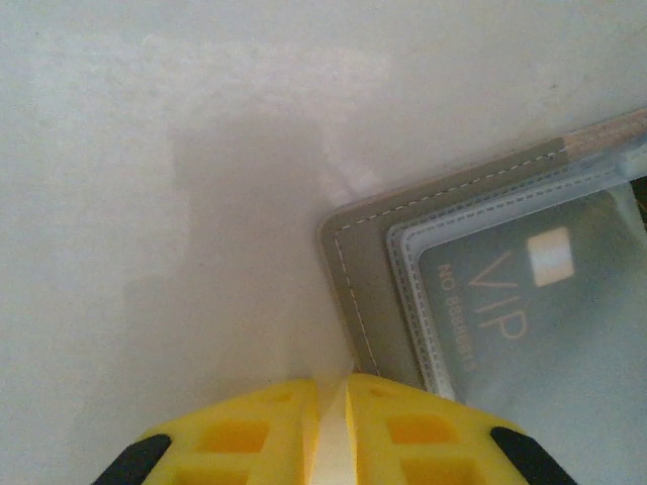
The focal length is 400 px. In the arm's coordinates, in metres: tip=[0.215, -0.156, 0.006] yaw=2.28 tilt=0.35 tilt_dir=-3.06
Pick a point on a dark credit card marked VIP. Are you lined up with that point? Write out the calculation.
Dark credit card marked VIP: pixel (526, 293)
Going straight down, the gripper lands at: (330, 389)
Error right in the picture ≈ 0.040 m
Error up in the picture ≈ 0.024 m
Picture right, in the arm's axes = (cos(yaw), sin(yaw)) = (cos(2.28), sin(2.28)) = (-0.651, 0.759)
Picture up, in the arm's axes = (-sin(yaw), cos(yaw)) = (-0.759, -0.651)
Move = error right · picture right + error up · picture up = 0.040 · (-0.651, 0.759) + 0.024 · (-0.759, -0.651) = (-0.044, 0.015) m
Target = tip + move = (0.215, -0.156) + (-0.044, 0.015) = (0.171, -0.141) m
Length of the move = √((-0.044)² + 0.015²) = 0.046 m
Lined up (within 0.02 m)? 0.046 ≥ 0.02, so no
